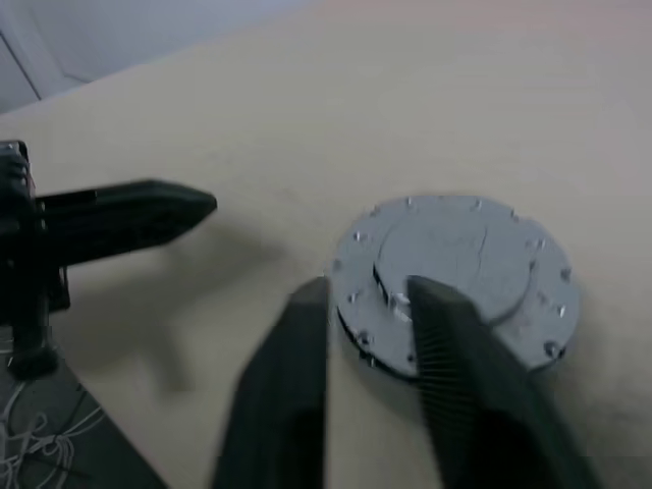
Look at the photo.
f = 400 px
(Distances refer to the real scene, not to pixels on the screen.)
How distant is the spot at (x=232, y=277) from the spot at (x=609, y=408)?
=> That's roughly 174 mm.
How distant is the spot at (x=438, y=258) from the spot at (x=420, y=251)?
=> That's roughly 7 mm.
How distant is the spot at (x=496, y=229) from the spot at (x=336, y=219)?
=> That's roughly 111 mm.
Is the spot at (x=336, y=219) nearer than 100 mm to the camera or not? Write 1 for yes and 0 for no.
=> 0
If I'm looking through this camera, how far away is the spot at (x=348, y=255)?
=> Roughly 149 mm.
What's the depth of the spot at (x=609, y=408) in this frame?
=> Approximately 142 mm.
